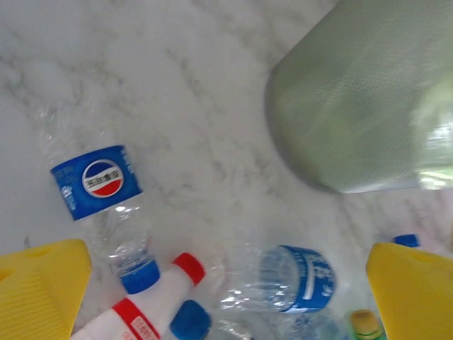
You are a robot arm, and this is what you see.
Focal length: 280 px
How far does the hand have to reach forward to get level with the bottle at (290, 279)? 0.105 meters.
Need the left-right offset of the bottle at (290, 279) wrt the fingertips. Should be 0.058 meters to the right.
